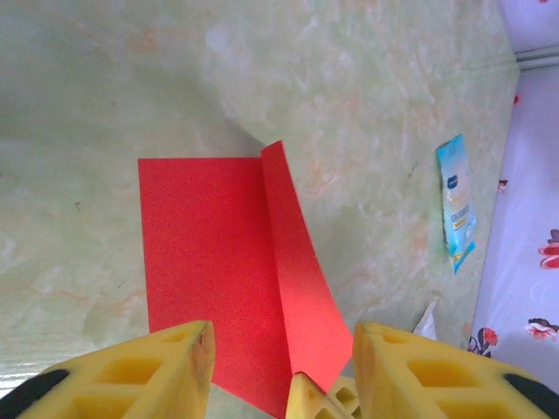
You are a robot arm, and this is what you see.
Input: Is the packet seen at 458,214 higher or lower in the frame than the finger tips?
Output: The packet seen at 458,214 is higher in the frame.
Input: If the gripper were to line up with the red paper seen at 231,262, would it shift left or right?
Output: It's left for the red paper seen at 231,262.
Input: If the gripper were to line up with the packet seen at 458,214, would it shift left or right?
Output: It's right for the packet seen at 458,214.
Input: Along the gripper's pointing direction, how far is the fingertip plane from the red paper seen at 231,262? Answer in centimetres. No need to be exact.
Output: I'd say 10 centimetres.
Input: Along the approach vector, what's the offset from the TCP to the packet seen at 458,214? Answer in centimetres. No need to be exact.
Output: 32 centimetres forward.
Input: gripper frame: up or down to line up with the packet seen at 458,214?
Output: Shift down.
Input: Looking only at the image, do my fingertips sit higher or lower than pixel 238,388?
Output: The fingertips are higher in the image.
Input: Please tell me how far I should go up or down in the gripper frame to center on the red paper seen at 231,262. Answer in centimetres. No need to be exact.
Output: The gripper should go 6 centimetres down.
